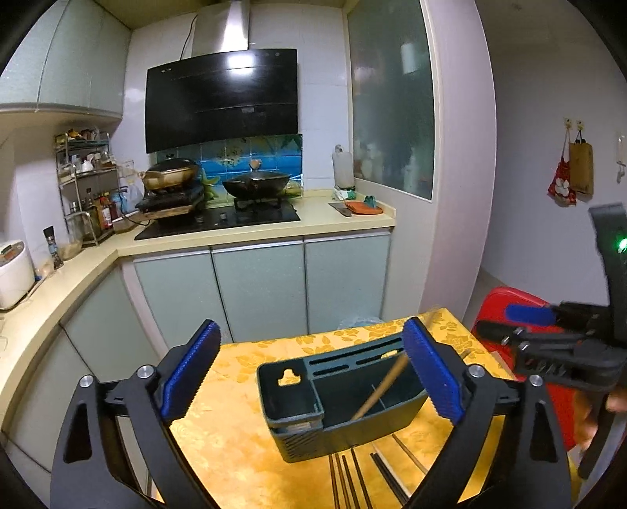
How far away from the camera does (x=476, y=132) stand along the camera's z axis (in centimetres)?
60.6

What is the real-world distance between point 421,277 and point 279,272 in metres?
0.551

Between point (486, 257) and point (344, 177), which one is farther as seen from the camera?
point (486, 257)

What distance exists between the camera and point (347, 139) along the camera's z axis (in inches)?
52.02

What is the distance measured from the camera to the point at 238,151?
121.7cm

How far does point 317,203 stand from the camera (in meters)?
1.243

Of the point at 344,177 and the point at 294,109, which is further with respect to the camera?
the point at 344,177

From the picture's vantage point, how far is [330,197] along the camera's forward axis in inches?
53.83

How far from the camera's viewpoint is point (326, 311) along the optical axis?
1.088 meters

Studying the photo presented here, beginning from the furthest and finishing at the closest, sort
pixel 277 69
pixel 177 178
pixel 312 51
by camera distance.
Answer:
pixel 312 51
pixel 277 69
pixel 177 178

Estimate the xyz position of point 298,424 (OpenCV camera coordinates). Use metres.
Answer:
(-0.012, 0.166, 0.196)

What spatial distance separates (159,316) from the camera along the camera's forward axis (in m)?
0.919

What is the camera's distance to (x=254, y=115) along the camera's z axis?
1.049 m

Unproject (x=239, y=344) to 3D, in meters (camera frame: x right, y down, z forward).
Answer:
(-0.156, 0.192, 0.482)

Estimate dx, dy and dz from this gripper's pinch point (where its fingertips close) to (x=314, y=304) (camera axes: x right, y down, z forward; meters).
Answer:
(0.016, 0.180, 0.929)

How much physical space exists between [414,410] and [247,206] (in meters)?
1.067

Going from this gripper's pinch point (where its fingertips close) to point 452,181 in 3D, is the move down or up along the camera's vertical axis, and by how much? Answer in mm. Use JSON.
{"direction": "up", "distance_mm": 279}

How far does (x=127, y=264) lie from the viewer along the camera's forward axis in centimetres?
79.4

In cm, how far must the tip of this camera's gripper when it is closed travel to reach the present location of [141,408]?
9.8

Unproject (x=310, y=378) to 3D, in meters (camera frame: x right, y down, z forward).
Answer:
(-0.001, 0.128, 0.228)

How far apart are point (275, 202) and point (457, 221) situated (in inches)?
32.80

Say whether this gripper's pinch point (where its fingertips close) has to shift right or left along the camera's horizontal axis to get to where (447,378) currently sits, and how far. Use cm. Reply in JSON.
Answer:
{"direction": "right", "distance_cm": 5.0}

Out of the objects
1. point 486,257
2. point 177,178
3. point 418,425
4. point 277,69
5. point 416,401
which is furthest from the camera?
point 486,257

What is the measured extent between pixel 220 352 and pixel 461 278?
90.1 cm

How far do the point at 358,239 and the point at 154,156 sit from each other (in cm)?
123.0

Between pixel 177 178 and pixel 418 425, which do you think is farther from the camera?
pixel 177 178

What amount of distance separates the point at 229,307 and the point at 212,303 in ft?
0.258
